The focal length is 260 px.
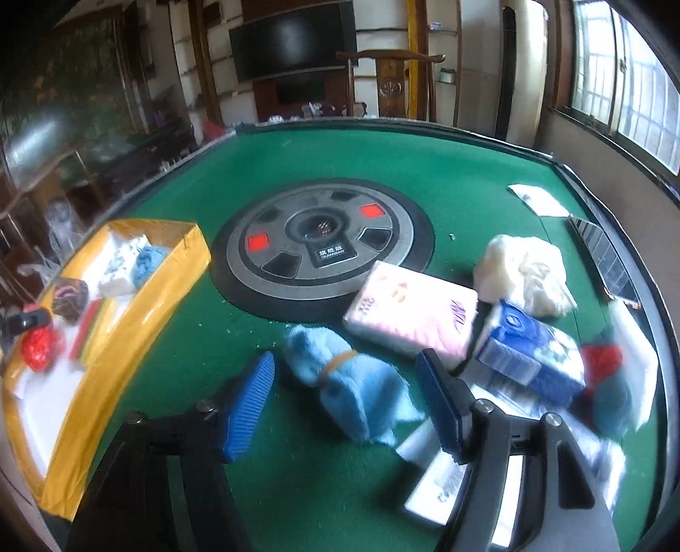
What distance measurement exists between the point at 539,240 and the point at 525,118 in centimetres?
190.3

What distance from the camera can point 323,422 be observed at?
13.3 cm

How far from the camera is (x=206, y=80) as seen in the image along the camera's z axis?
6.180ft

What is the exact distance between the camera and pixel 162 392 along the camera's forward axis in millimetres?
144

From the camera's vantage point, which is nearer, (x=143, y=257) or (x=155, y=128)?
(x=143, y=257)

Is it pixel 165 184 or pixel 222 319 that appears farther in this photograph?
pixel 165 184

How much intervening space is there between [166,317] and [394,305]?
0.602ft

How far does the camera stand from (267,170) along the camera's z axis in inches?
15.03

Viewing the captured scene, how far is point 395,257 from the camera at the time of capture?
220mm

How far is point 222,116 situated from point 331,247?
3.093 m

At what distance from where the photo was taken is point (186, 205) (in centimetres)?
33.4

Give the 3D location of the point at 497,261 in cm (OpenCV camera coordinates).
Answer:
(11.1, -1.8, 16.2)

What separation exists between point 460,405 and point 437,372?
0.021m

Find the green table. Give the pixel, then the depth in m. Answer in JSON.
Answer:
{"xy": [425, 170], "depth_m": 0.344}

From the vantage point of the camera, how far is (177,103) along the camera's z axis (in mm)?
2089

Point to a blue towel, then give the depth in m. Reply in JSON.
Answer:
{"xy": [353, 382], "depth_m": 0.113}

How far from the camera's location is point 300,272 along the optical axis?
214mm

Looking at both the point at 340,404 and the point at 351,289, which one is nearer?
the point at 340,404

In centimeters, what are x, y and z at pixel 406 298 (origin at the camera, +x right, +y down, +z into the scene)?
(3.9, 0.7, 15.5)
